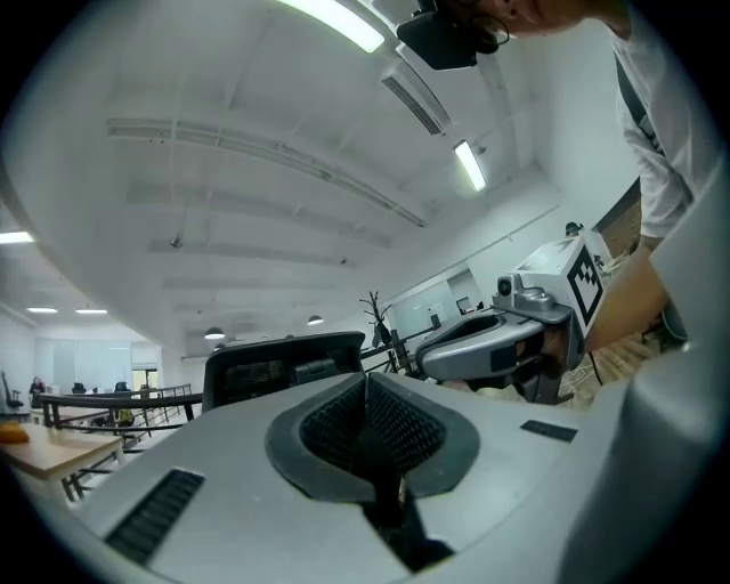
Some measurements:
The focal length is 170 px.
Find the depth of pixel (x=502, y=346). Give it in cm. 8.6
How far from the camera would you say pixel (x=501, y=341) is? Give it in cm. 8.7
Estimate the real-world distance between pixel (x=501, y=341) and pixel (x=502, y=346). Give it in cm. 0.3
